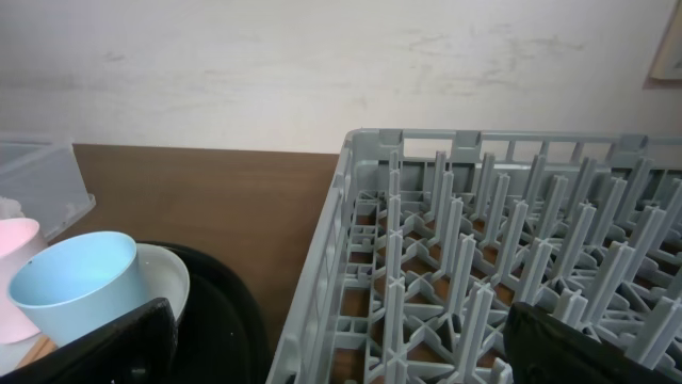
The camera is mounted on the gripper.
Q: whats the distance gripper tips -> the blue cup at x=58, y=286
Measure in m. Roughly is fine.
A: 0.26 meters away.
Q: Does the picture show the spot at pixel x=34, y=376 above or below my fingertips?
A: The spot at pixel x=34, y=376 appears below the fingertips in the picture.
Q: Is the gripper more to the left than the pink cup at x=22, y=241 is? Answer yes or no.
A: no
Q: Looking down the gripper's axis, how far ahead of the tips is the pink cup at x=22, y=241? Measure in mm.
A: 168 millimeters forward.
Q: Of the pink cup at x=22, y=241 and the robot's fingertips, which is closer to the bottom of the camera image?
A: The robot's fingertips are nearer the bottom of the camera image than the pink cup at x=22, y=241.
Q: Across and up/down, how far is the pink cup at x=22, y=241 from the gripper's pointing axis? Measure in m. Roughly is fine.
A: Aligning the claw with the pink cup at x=22, y=241 in the end effector's frame takes 0.26 meters left and 0.09 meters down.
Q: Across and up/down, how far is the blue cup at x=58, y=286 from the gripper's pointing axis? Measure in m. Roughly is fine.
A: It's 0.21 meters left and 0.10 meters down in the gripper's frame.
